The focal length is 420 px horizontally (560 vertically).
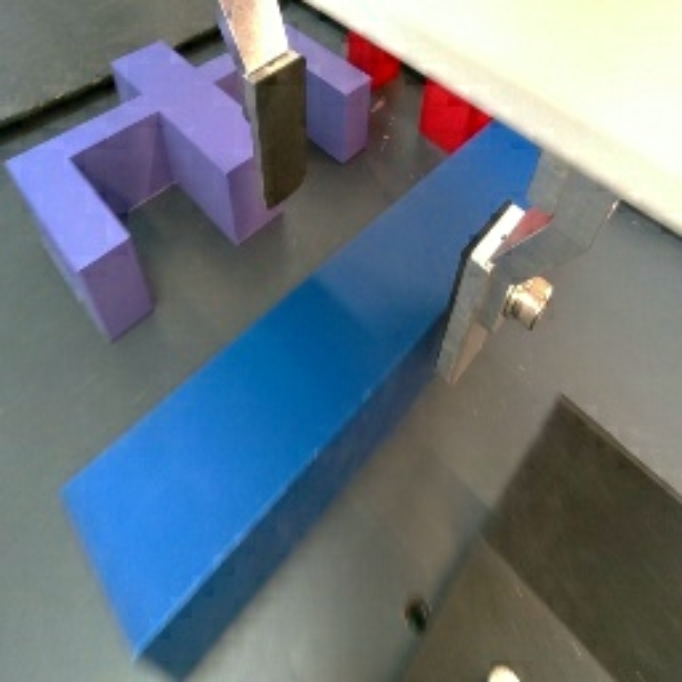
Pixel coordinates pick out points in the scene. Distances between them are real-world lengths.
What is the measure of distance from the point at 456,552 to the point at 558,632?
1.22 inches

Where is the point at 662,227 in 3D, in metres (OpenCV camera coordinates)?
(0.172, -0.046, 0.216)

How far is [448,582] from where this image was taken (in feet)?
0.421

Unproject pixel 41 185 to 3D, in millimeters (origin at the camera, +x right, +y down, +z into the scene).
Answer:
(-116, -47, 164)

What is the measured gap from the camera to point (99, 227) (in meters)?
0.154

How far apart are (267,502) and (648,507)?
0.321ft

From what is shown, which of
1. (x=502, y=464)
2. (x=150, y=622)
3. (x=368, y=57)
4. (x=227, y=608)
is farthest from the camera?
(x=368, y=57)

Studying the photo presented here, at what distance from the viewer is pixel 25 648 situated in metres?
0.116

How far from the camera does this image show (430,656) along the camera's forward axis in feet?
0.371

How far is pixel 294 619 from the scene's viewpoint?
0.122 metres

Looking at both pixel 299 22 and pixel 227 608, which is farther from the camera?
pixel 299 22

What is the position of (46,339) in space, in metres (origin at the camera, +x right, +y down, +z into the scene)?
(-0.115, -0.001, 0.166)

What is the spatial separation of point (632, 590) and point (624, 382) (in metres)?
0.079

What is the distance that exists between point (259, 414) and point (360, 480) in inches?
1.90

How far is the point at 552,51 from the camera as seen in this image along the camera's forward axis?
2.36 inches

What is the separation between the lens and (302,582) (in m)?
0.127

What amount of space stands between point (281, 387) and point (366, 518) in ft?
0.156

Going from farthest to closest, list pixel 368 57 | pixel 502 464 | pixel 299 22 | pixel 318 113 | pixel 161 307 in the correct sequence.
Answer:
pixel 299 22, pixel 368 57, pixel 318 113, pixel 161 307, pixel 502 464

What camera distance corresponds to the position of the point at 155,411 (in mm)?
110

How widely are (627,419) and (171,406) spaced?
0.538 feet

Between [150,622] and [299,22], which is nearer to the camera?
[150,622]

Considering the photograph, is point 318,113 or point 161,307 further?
point 318,113

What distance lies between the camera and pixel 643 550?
108mm
